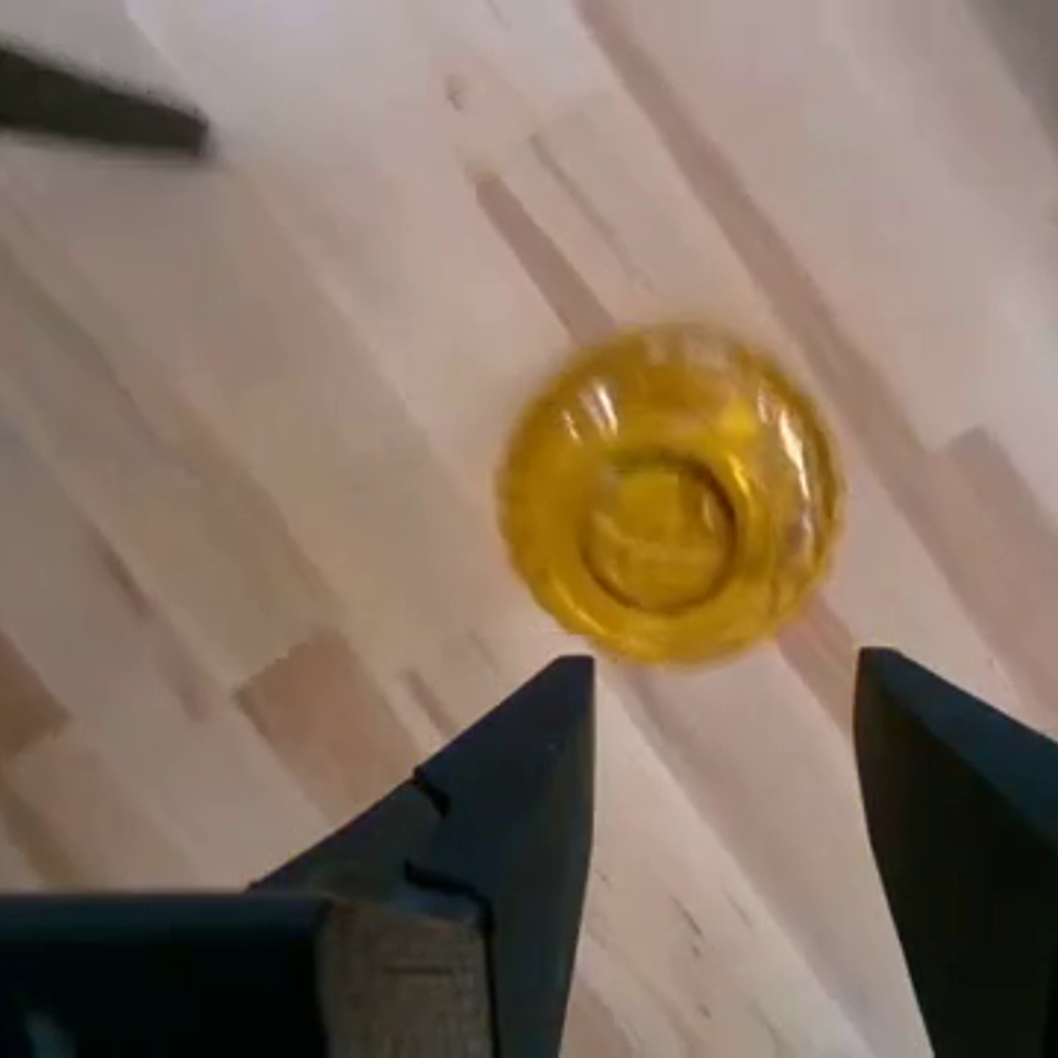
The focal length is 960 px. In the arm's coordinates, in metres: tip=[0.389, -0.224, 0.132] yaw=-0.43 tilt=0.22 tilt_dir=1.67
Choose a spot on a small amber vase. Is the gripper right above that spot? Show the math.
Small amber vase: pixel (668, 527)
Where the gripper would land: (735, 604)
Error right in the picture ≈ -0.010 m
Error up in the picture ≈ 0.012 m
Picture right, in the arm's axes = (cos(yaw), sin(yaw)) = (cos(-0.43), sin(-0.43)) = (0.909, -0.417)
Picture up, in the arm's axes = (-sin(yaw), cos(yaw)) = (0.417, 0.909)
Move = error right * picture right + error up * picture up = -0.010 * (0.909, -0.417) + 0.012 * (0.417, 0.909) = (-0.004, 0.015) m
Goal = tip + move = (0.389, -0.224) + (-0.004, 0.015) = (0.385, -0.209) m
Length of the move = sqrt((-0.004)^2 + 0.015^2) = 0.016 m
Lined up (within 0.02 m)? 0.016 < 0.02, so yes
